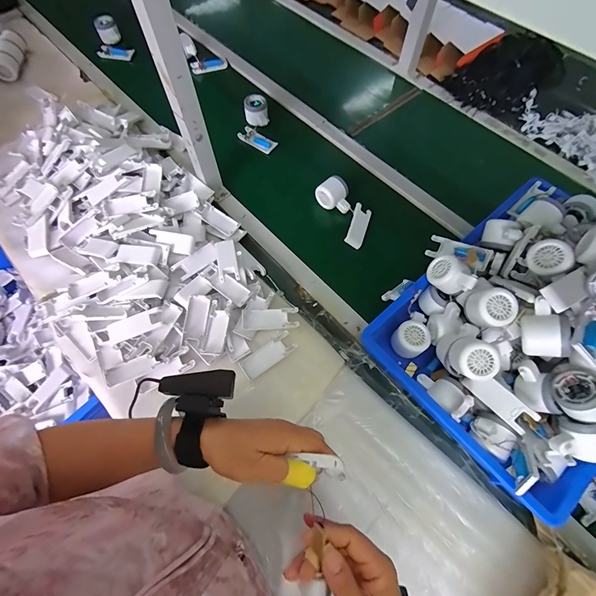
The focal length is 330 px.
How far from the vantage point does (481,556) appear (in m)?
0.465

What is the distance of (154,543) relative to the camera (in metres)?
0.258

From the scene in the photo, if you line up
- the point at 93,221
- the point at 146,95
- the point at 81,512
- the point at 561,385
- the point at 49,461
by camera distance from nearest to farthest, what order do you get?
1. the point at 81,512
2. the point at 49,461
3. the point at 561,385
4. the point at 93,221
5. the point at 146,95

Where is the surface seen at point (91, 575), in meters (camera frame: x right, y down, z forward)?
(-0.135, 0.181, 0.214)

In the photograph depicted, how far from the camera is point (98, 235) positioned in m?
0.681

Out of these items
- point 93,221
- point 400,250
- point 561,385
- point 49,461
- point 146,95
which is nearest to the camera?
point 49,461

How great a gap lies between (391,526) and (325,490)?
10.8 cm

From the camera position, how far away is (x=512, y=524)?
47.8cm

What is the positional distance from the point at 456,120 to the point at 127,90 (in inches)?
39.93

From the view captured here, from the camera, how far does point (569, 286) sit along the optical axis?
45.8cm

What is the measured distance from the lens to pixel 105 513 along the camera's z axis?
0.270 metres

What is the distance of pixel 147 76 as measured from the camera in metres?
1.039

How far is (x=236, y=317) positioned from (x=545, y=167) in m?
0.844

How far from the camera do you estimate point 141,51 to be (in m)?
0.985

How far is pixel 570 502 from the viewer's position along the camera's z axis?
1.454 feet

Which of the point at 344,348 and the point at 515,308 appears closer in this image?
the point at 515,308

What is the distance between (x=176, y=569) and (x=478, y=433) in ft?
1.378

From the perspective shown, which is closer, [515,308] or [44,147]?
[515,308]

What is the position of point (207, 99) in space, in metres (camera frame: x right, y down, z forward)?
(-0.277, -0.610, 1.006)

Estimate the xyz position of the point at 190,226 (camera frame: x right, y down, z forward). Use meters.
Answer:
(-0.229, -0.154, 0.699)

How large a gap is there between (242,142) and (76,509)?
818 mm

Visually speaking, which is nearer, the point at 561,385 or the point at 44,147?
the point at 561,385

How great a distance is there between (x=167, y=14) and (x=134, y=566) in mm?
648
